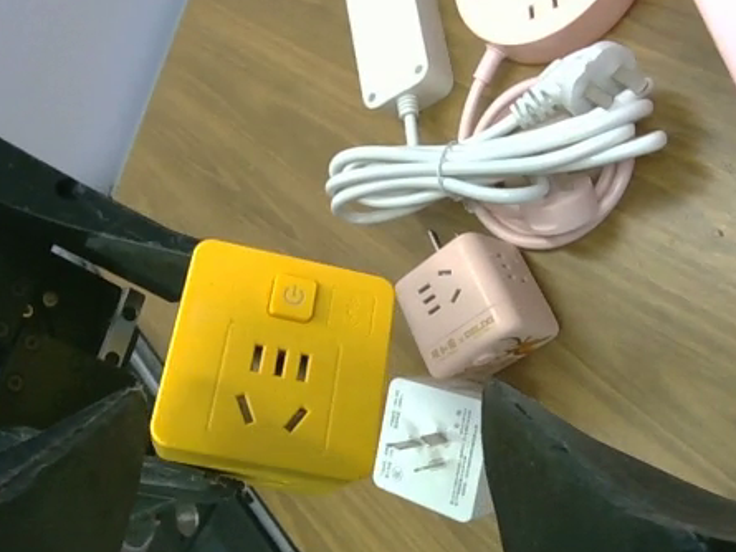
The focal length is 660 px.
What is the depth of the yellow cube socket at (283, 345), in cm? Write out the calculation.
True size ~ 6.2 cm
Edge pixels: (253, 483), (303, 259)
Size in pixels = sqrt((303 - 253)**2 + (483 - 259)**2) = 230 px
Distance from the camera = focal length * true size / size in pixels = 660 * 6.2 / 230 = 17.8 cm
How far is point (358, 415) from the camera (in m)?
0.173
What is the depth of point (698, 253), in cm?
30.3
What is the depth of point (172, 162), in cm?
60.6
